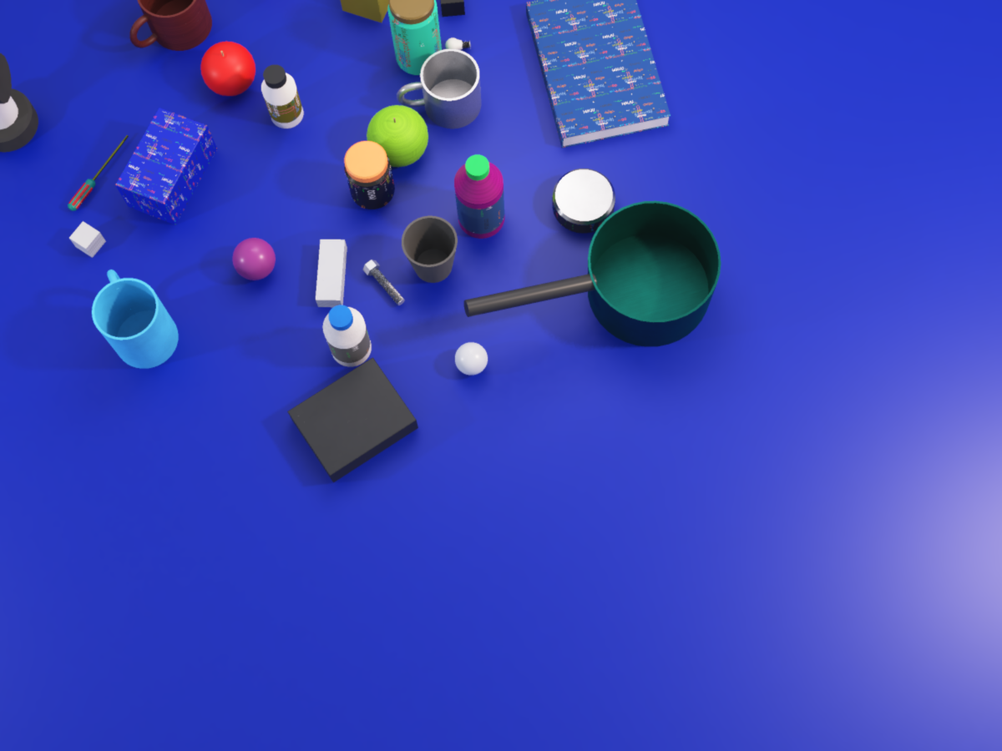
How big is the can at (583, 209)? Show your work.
Real span ~ 9.0 cm
Endpoints: (583, 168), (583, 233)
Span in the image = 233 - 168 = 65 px
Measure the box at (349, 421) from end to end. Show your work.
Real span ~ 13.1 cm
Endpoints: (309, 447), (396, 391)
Span in the image = sqrt((396 - 309)**2 + (447 - 391)**2) = 103 px
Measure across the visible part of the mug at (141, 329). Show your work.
Real span ~ 12.4 cm
Endpoints: (106, 285), (165, 359)
Span in the image = sqrt((165 - 106)**2 + (359 - 285)**2) = 95 px
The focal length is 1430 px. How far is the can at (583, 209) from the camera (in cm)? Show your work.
Depth = focal length * real span / span in the image = 1430 * 9.0 / 65 = 198.0 cm
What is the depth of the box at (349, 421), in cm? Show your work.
Depth = focal length * real span / span in the image = 1430 * 13.1 / 103 = 181.9 cm
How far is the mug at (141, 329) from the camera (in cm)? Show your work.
Depth = focal length * real span / span in the image = 1430 * 12.4 / 95 = 186.7 cm
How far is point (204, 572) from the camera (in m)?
1.80
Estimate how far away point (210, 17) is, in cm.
206.1
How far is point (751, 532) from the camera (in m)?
1.81
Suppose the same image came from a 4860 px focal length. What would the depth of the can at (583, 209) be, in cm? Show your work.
Depth = focal length * real span / span in the image = 4860 * 9.0 / 65 = 672.9 cm
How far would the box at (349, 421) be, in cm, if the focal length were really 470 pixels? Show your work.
Depth = focal length * real span / span in the image = 470 * 13.1 / 103 = 59.8 cm
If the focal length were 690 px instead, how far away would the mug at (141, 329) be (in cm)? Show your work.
Depth = focal length * real span / span in the image = 690 * 12.4 / 95 = 90.1 cm
